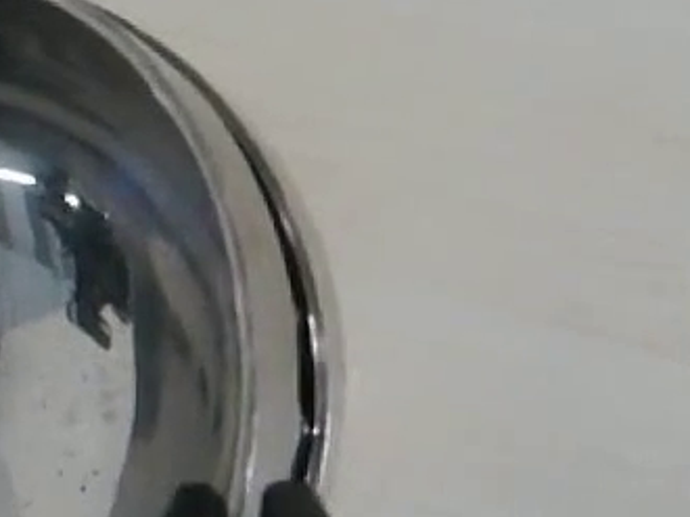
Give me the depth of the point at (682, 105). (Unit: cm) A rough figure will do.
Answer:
22 centimetres from the camera.
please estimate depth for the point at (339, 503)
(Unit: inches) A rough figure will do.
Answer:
It's 9 inches away.
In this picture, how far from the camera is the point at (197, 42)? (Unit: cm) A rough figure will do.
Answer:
Approximately 24 centimetres.
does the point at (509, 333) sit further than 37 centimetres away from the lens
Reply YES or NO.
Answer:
NO
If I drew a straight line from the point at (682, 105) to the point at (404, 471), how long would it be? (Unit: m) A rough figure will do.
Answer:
Roughly 0.09 metres.
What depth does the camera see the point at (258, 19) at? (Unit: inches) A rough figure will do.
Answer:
The point at (258, 19) sits about 9 inches away.
